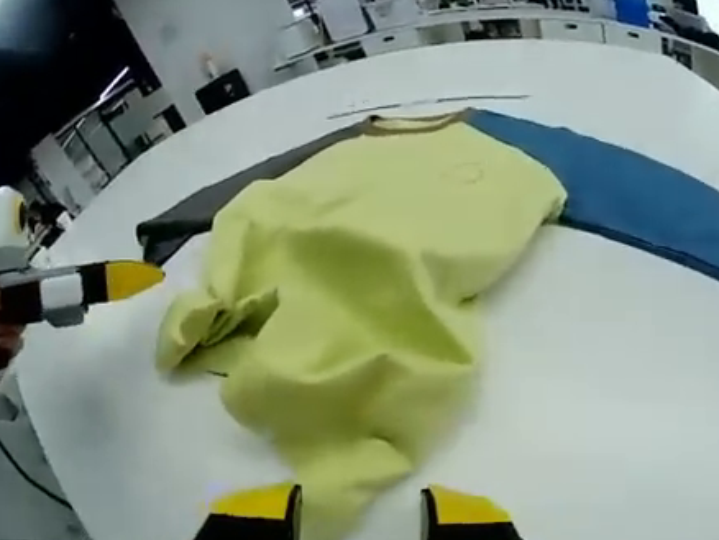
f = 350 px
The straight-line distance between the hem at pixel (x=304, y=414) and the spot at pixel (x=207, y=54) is 2972 mm.
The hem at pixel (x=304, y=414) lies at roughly 131 mm from the camera.
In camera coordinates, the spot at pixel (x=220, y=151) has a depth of 619 mm.
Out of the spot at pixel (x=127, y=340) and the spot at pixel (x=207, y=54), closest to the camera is the spot at pixel (x=127, y=340).
